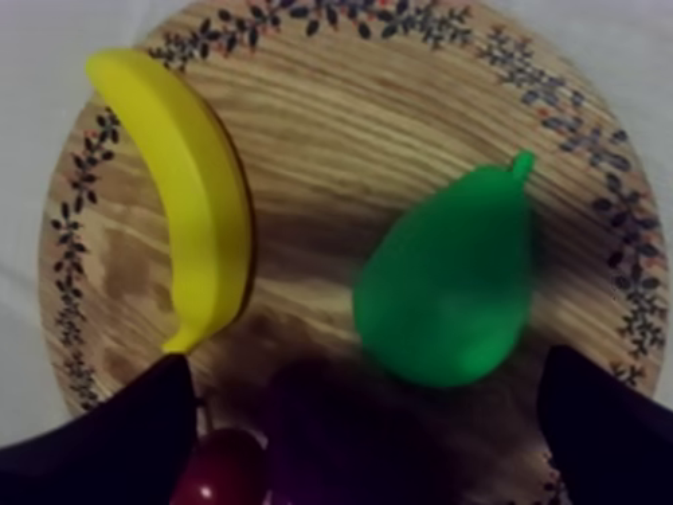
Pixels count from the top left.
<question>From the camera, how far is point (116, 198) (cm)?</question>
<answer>27 centimeters, roughly.</answer>
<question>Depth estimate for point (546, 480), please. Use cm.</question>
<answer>22 centimeters.</answer>
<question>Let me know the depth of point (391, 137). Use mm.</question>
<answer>Looks like 230 millimeters.</answer>
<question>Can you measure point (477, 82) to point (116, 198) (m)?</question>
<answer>Around 0.19 meters.</answer>
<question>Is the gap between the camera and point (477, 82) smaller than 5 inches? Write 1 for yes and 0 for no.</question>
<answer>0</answer>
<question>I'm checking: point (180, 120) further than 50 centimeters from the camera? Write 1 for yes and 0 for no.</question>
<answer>0</answer>
